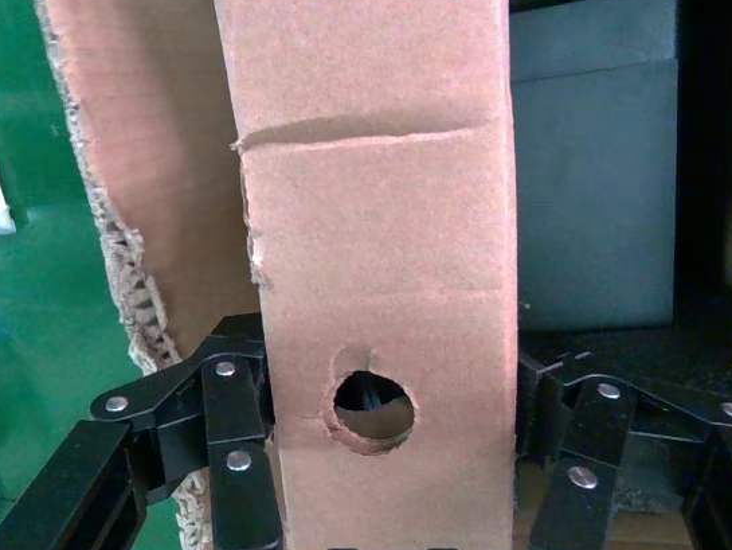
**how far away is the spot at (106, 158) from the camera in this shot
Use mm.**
201

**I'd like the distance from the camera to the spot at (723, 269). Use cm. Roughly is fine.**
43

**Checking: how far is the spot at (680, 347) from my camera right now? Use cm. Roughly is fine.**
38

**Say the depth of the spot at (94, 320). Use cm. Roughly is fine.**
122

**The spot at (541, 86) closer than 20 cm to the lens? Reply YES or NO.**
NO.

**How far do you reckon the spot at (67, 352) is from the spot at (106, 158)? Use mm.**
1240

